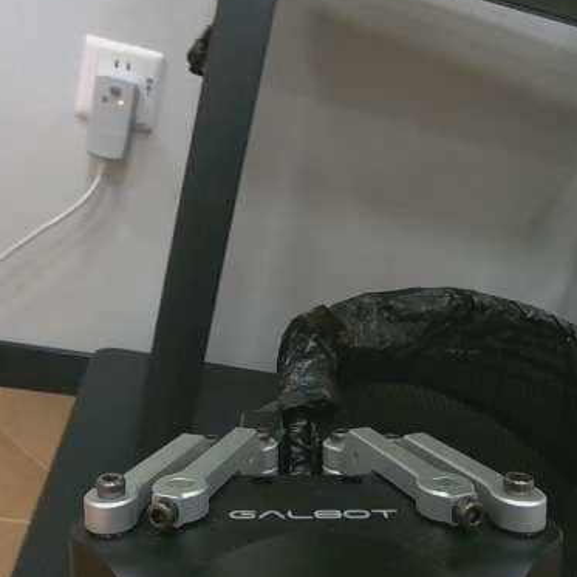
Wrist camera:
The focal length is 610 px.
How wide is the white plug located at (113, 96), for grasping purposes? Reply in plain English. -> I'd say 0.044 m.
